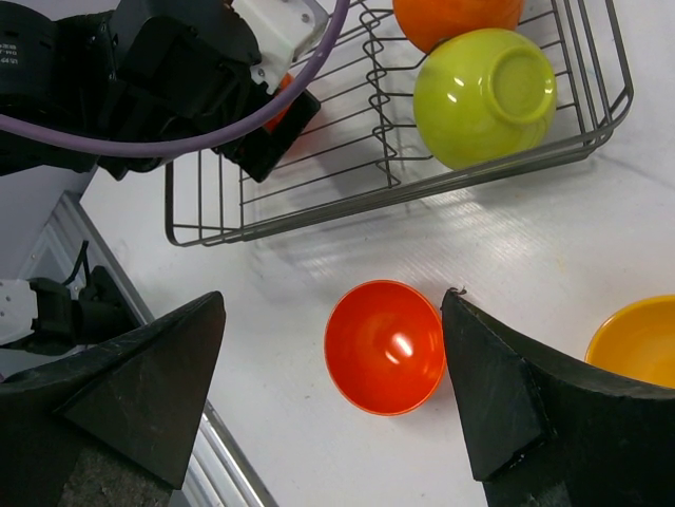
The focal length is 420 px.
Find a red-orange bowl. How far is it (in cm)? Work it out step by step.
Position in the image: (383, 344)
Endpoints: (384, 280), (384, 415)
Apparent size = 415 - 280 = 135 px
Physical size: about 11.3 cm
Distance from the camera = focal length * physical size / apparent size = 420 * 11.3 / 135 = 35.2 cm
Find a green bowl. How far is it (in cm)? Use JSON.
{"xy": [483, 95], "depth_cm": 27.5}
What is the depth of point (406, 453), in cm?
38.0
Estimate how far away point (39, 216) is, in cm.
73.3
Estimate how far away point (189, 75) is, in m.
0.233
